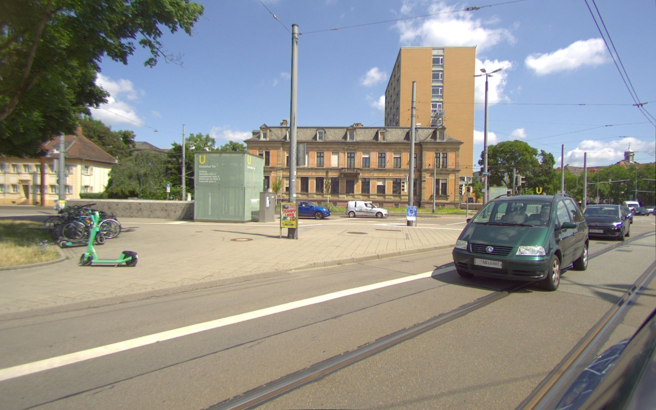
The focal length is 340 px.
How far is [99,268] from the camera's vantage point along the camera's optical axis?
697 cm

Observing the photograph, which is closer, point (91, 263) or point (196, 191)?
point (91, 263)

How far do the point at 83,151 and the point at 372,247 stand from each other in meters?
63.7

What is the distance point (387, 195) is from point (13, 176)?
61.3 meters

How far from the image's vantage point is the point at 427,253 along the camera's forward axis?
10.4 metres

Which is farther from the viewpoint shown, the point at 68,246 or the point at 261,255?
the point at 68,246

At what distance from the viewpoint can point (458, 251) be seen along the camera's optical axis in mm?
6702

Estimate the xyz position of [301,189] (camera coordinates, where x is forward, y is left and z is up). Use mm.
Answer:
(64065, 4155, 2089)

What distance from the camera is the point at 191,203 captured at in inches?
930

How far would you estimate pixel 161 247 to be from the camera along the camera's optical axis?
9.87 m

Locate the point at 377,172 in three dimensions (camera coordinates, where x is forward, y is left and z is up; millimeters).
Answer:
(56733, -8938, 4687)

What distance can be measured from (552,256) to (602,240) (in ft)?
38.1

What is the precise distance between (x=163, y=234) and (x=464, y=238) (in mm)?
11377

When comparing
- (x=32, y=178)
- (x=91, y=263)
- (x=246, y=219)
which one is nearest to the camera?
(x=91, y=263)

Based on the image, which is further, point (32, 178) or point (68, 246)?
point (32, 178)

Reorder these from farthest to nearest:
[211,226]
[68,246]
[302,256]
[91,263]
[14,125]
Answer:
[211,226]
[14,125]
[68,246]
[302,256]
[91,263]

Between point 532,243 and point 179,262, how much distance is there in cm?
722

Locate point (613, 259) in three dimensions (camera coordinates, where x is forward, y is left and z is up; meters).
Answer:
(9.25, -7.90, -1.54)

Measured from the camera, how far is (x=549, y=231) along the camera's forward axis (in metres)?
6.04

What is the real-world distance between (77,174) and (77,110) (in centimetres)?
4477

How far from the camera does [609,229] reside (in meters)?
15.2

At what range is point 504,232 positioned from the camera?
20.9ft

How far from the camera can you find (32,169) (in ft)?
180
